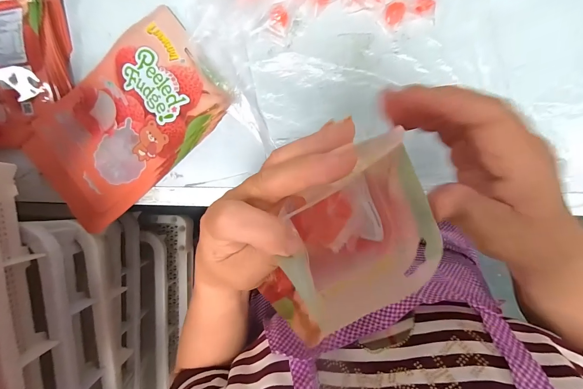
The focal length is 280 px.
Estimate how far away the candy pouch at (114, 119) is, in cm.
35.6
